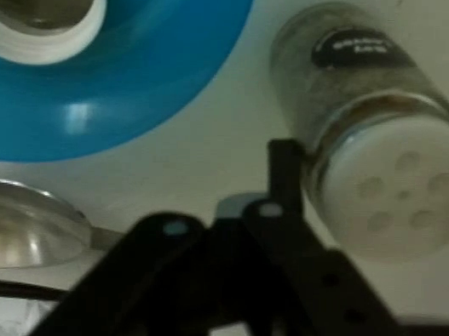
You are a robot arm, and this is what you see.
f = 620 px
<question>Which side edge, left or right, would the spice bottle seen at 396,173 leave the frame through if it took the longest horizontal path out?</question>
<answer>left</answer>
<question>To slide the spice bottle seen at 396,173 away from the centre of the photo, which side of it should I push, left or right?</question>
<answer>left</answer>
